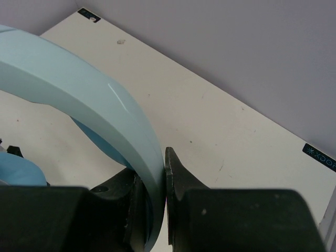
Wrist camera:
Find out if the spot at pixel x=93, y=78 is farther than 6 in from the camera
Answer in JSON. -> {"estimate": false}
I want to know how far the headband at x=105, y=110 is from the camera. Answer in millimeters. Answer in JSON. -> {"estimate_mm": 76}
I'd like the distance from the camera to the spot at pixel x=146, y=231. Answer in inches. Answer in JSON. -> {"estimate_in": 4.3}
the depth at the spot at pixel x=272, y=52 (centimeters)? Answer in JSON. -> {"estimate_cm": 49.2}
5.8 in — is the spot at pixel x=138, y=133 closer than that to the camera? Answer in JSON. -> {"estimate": true}
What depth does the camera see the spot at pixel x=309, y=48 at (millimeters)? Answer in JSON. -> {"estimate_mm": 433}
